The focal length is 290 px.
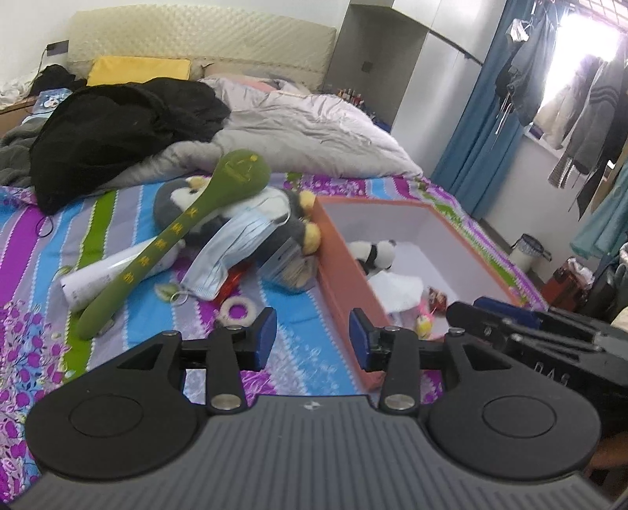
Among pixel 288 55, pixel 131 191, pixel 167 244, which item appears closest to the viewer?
pixel 167 244

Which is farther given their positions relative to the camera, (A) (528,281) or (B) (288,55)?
(B) (288,55)

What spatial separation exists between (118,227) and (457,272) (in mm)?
717

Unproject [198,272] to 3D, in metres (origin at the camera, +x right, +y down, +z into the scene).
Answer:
(-0.184, 0.041, 0.442)

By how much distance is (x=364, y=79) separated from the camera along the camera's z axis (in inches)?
80.84

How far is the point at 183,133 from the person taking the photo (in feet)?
2.140

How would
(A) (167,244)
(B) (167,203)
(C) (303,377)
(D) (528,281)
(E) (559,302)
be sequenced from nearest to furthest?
1. (C) (303,377)
2. (A) (167,244)
3. (B) (167,203)
4. (D) (528,281)
5. (E) (559,302)

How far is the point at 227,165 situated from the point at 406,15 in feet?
5.631

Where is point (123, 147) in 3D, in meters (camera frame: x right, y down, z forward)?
(-0.416, -0.216, 0.519)

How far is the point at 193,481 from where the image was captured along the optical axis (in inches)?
1.38

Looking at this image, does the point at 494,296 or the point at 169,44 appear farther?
the point at 169,44

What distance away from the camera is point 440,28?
1.469 m

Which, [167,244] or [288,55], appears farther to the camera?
[288,55]

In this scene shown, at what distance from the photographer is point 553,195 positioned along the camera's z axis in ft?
5.498

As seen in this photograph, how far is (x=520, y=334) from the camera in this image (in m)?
0.127

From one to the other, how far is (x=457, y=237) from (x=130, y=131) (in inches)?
29.90

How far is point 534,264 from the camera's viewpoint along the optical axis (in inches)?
74.14

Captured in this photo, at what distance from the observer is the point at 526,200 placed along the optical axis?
1.908 m

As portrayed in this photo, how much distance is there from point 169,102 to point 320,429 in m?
1.020

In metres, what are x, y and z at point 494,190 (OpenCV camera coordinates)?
(1.521, -0.468, 2.108)

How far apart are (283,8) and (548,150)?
2178mm

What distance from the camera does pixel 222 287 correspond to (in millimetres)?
455

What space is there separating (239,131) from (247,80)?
2.382ft
